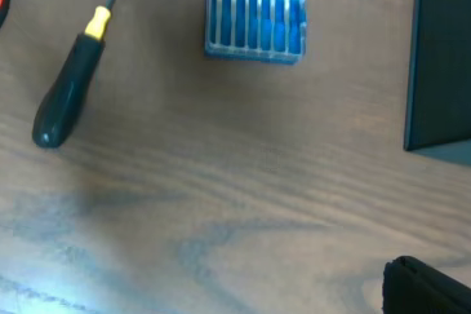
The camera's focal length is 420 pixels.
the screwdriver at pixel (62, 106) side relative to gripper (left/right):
Left.
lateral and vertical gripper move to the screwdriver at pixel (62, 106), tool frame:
Left: 73 mm; down: 29 mm.
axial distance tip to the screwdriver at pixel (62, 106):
167 mm.
